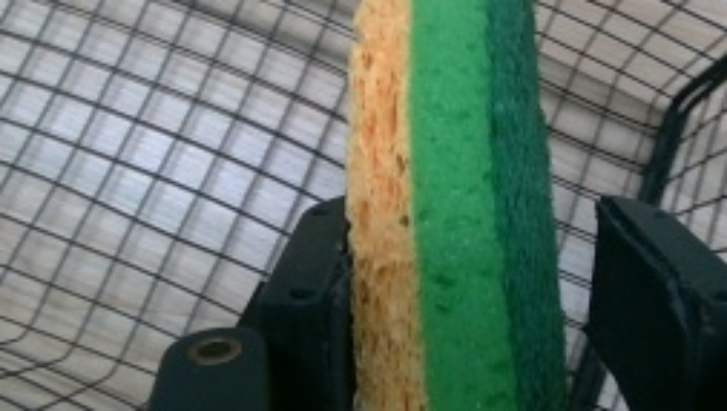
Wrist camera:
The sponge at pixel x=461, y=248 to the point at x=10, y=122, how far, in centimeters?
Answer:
16.3 cm
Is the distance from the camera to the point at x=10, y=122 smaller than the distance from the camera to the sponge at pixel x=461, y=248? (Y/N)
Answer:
N
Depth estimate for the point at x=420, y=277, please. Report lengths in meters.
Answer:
0.081 m
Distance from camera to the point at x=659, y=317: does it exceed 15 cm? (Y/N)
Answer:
N
